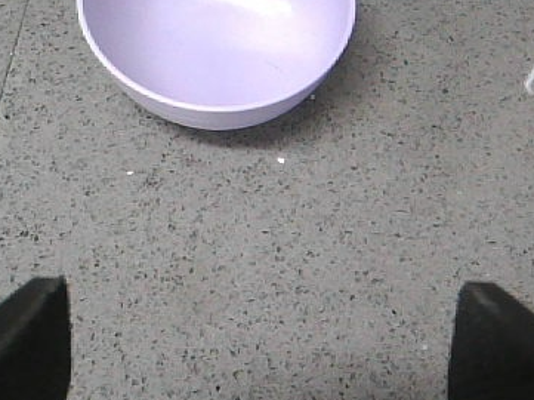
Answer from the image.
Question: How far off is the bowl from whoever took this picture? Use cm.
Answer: The depth is 40.1 cm.

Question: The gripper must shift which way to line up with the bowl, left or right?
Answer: Left, no doubt.

